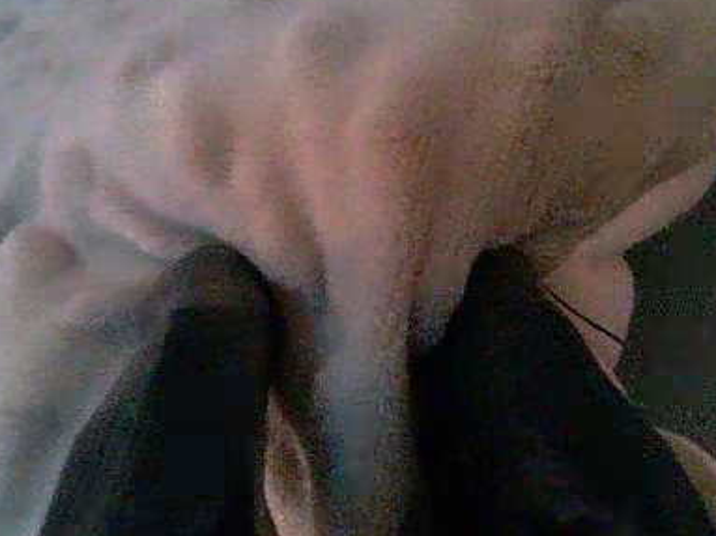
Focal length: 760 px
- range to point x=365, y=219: 7.3cm
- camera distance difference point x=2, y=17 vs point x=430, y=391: 11.3cm
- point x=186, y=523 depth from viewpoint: 5.7cm
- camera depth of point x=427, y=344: 7.5cm
